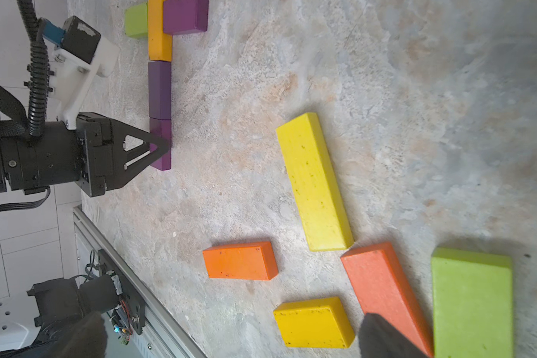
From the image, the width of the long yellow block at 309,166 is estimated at 0.03m.
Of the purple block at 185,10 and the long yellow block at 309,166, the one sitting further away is the purple block.
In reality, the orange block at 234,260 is 0.03m wide.
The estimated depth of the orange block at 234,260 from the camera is 0.26m.
